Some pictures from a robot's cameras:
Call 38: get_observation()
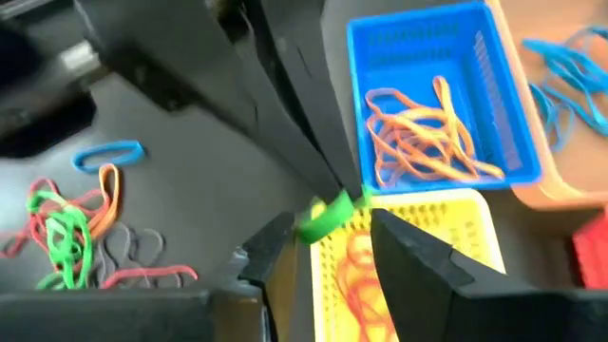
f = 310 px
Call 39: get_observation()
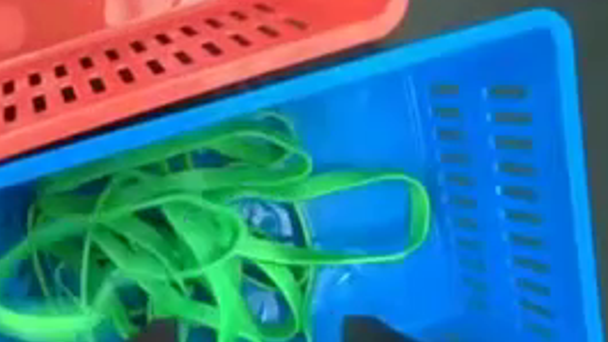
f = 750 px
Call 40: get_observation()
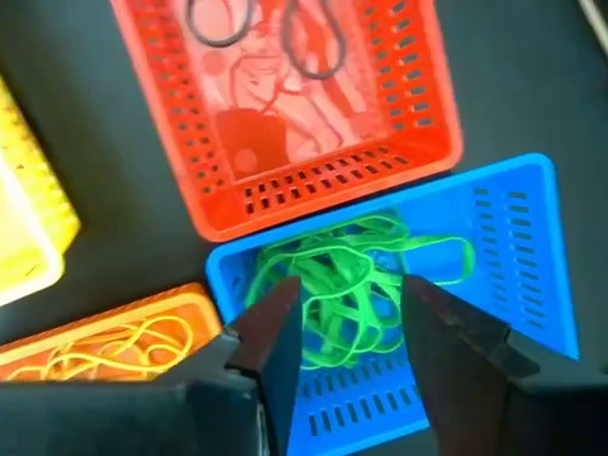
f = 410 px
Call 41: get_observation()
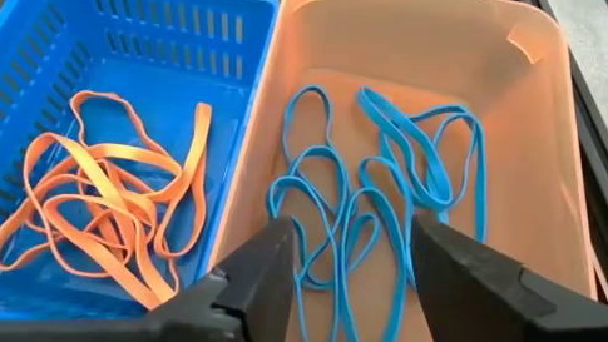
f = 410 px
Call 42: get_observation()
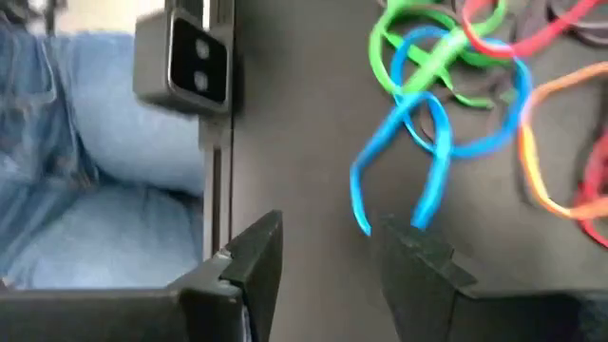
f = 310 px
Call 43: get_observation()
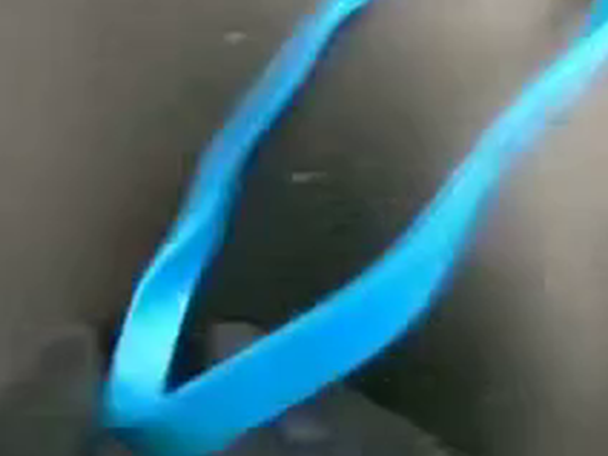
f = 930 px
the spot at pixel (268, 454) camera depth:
10 centimeters
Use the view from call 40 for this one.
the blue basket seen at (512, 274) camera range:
22 centimeters
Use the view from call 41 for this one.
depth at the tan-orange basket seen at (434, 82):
23 centimeters
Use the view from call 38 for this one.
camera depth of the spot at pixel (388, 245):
9 centimeters
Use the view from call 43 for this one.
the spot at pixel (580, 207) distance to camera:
11 centimeters
